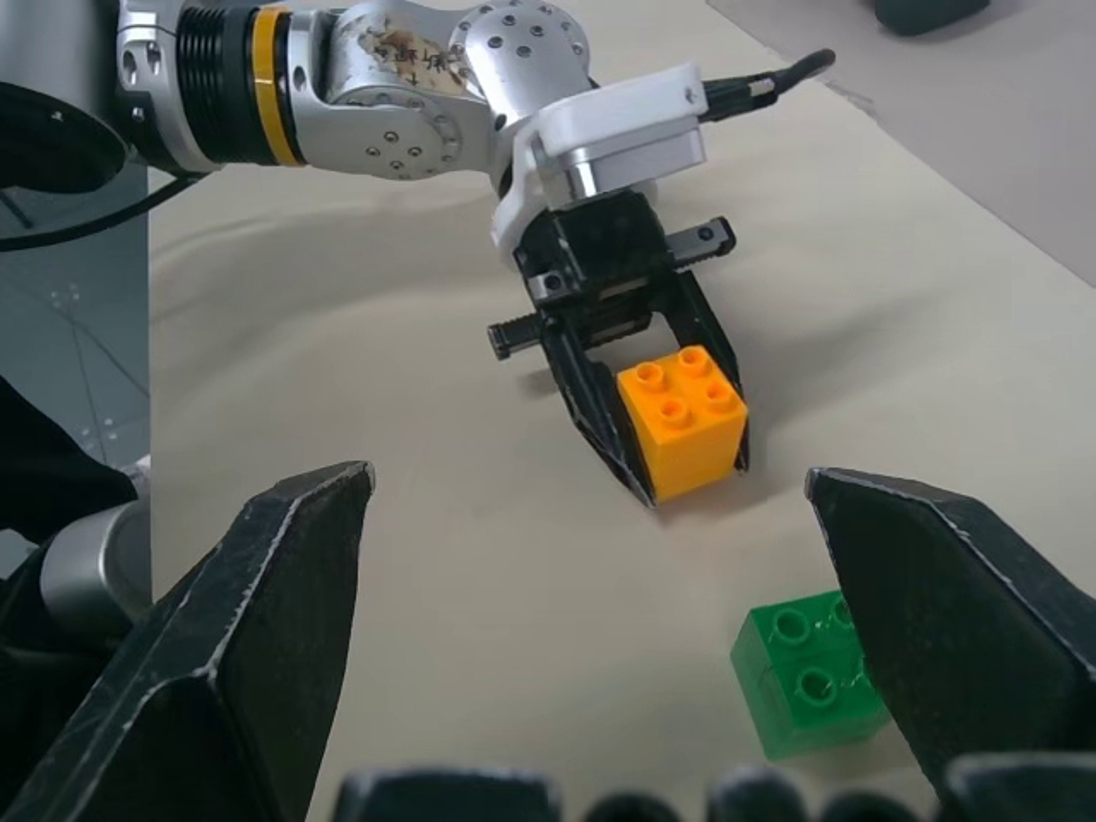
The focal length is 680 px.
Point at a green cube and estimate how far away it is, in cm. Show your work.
Location: (797, 658)
Edge pixels: (779, 603), (830, 745)
Size in the image = √((830 − 779)² + (745 − 603)²) = 151 px
Physical size ≈ 3.6 cm
Distance = focal length × physical size / size in the image = 680 × 3.6 / 151 = 16.2 cm
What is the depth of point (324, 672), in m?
0.078
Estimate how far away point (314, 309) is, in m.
0.302
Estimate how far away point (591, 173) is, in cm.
18.6
